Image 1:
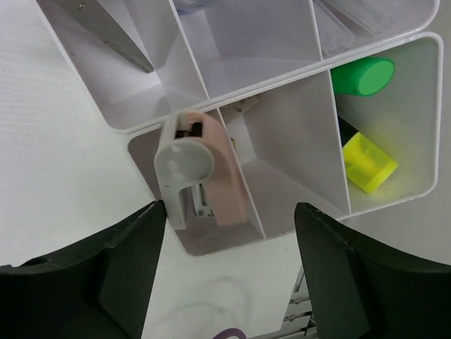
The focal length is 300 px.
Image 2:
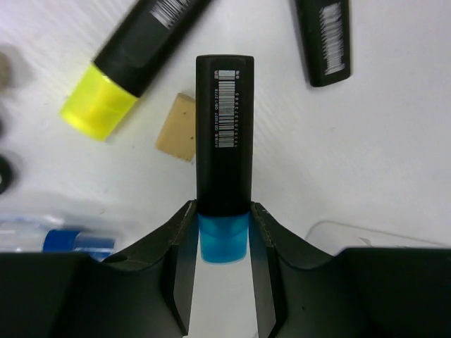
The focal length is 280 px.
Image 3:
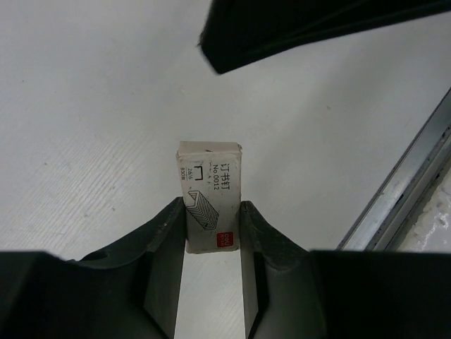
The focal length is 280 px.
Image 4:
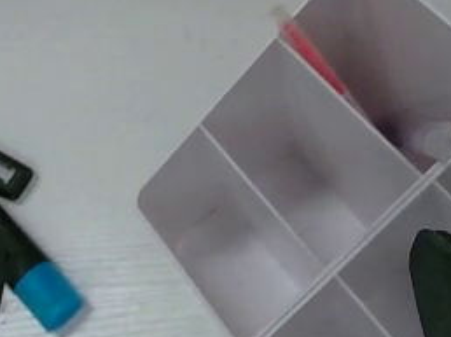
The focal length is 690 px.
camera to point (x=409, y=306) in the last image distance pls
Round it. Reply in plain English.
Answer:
Depth: 35 centimetres.
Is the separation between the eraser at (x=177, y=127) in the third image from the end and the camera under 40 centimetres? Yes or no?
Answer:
Yes
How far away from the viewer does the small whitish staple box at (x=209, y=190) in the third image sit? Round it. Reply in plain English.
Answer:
13 centimetres or so.
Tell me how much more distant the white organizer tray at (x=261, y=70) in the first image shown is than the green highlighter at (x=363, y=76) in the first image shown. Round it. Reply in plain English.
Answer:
By about 2 centimetres.
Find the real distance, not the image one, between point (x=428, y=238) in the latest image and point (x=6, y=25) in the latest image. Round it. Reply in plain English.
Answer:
The distance is about 42 centimetres.
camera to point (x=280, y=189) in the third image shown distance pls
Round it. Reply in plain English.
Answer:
About 27 centimetres.
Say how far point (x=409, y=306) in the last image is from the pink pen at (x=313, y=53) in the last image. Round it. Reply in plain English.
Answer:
Around 14 centimetres, point to point.
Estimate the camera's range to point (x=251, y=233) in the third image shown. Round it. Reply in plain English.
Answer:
About 10 centimetres from the camera.
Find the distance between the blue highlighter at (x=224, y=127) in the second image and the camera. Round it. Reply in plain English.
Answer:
Maybe 12 centimetres.
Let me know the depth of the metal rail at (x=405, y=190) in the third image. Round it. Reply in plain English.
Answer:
29 centimetres, roughly.
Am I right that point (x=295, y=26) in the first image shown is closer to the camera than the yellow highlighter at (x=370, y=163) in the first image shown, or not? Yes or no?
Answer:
Yes
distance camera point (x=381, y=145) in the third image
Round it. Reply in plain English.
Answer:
About 28 centimetres.
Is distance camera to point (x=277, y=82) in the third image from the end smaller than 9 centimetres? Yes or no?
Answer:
No
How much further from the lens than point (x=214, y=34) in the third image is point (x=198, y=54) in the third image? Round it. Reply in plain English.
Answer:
Depth difference is 19 centimetres.
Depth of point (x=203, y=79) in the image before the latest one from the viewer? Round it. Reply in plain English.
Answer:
The depth is 27 centimetres.
